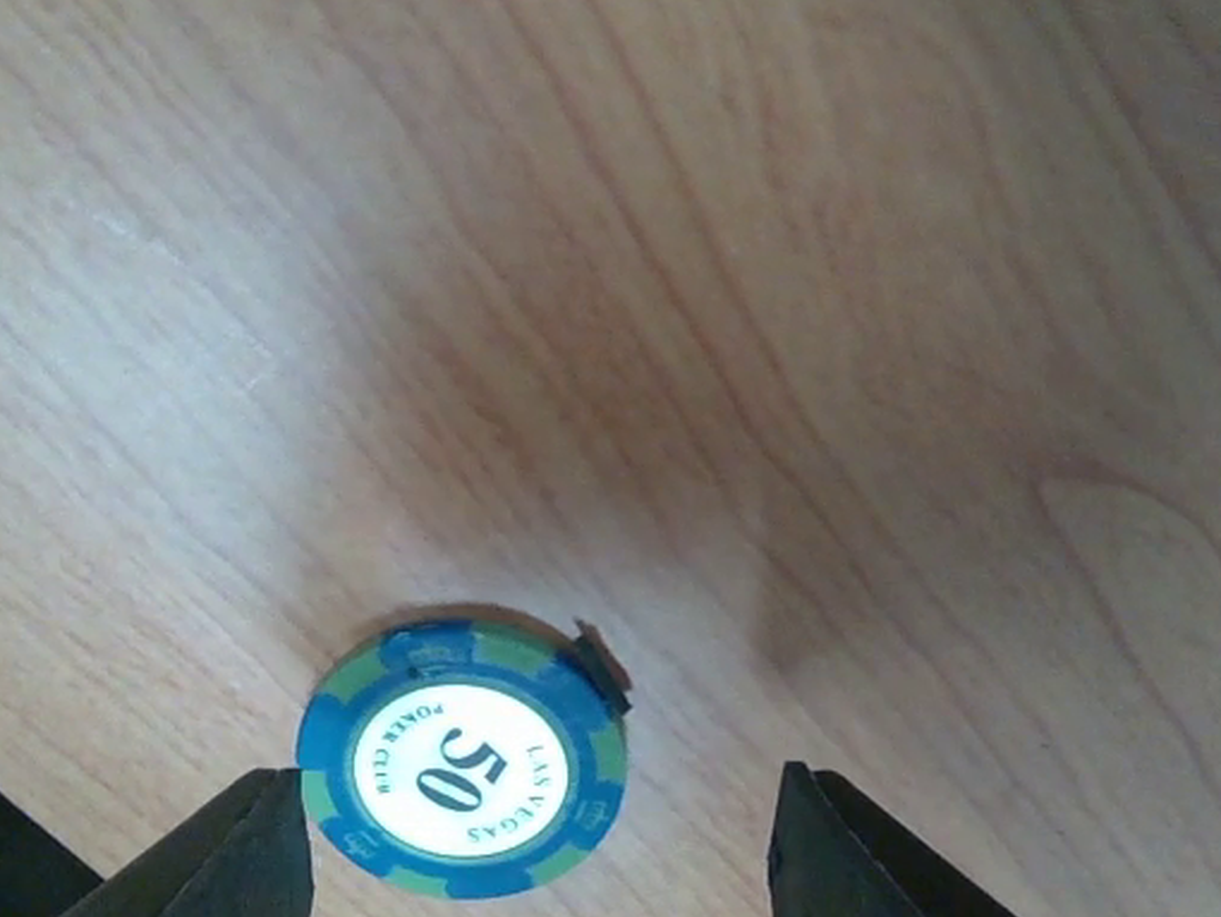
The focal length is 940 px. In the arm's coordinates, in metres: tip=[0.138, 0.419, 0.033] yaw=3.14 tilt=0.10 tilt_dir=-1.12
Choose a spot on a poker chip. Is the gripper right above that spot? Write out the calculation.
Poker chip: pixel (463, 738)
Where the gripper would land: (547, 729)
Gap right in the picture ~ -0.009 m
Gap up in the picture ~ -0.002 m
Picture right, in the arm's axes = (cos(yaw), sin(yaw)) = (cos(3.14), sin(3.14)) = (-1.000, 0.002)
Picture up, in the arm's axes = (-sin(yaw), cos(yaw)) = (-0.002, -1.000)
Move = gap right * picture right + gap up * picture up = -0.009 * (-1.000, 0.002) + (-0.002) * (-0.002, -1.000) = (0.009, 0.002) m
New position = tip + move = (0.138, 0.419) + (0.009, 0.002) = (0.147, 0.421) m
Distance to move = sqrt(0.009**2 + 0.002**2) = 0.009 m
Lined up (within 0.02 m)? 0.009 < 0.02, so yes
